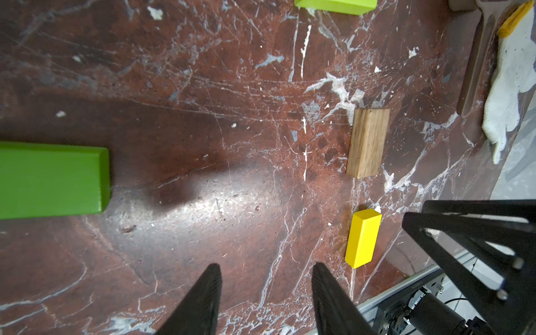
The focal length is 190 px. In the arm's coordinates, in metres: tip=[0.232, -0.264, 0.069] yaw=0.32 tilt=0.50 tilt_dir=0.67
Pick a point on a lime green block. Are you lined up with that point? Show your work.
Lime green block: at (54, 179)
Spot straight below the gripper: (232, 215)
Gap right in the picture ≈ -0.084 m
Gap up in the picture ≈ 0.047 m
Picture right, in the arm's axes = (cos(yaw), sin(yaw)) = (cos(0.32), sin(0.32)) = (0.949, 0.315)
Picture up, in the arm's axes = (-sin(yaw), cos(yaw)) = (-0.315, 0.949)
Move = gap right × picture right + gap up × picture up = -0.084 × (0.949, 0.315) + 0.047 × (-0.315, 0.949) = (-0.095, 0.018) m
Target = tip + move = (0.232, -0.264) + (-0.095, 0.018) = (0.137, -0.246) m
Length of the move = √((-0.095)² + 0.018²) = 0.097 m
Lined up (within 0.02 m)? 0.097 ≥ 0.02, so no
